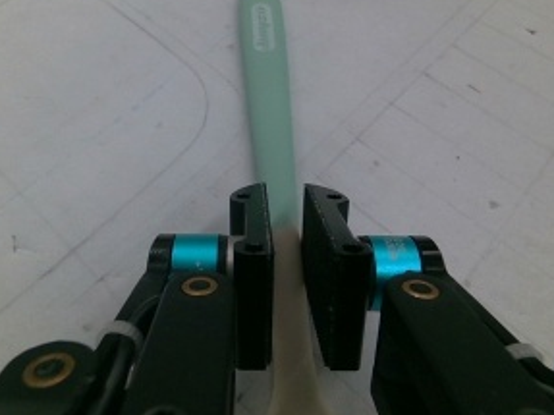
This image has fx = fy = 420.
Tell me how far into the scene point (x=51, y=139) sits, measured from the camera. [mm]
122
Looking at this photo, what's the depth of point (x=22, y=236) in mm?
107
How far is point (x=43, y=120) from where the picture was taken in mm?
125
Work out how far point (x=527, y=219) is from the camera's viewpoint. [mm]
124
